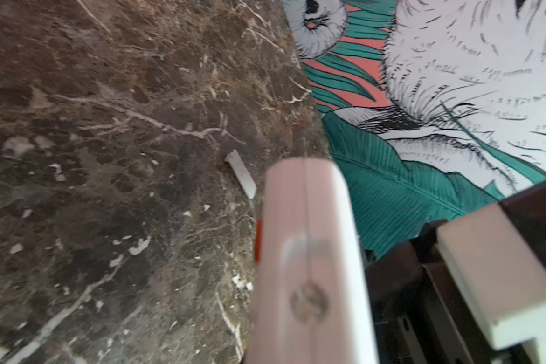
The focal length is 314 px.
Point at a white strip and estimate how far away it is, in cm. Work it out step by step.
Location: (240, 173)
Edges: (229, 153), (255, 196)
Size in pixels = sqrt((255 - 229)**2 + (196 - 153)**2) = 50 px
Actual size ~ 6.3 cm
Distance from the camera = focal length * actual size / size in pixels = 314 * 6.3 / 50 = 39.6 cm
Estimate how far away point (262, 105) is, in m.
0.51
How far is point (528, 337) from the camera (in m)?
0.09
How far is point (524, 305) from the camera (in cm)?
8.4
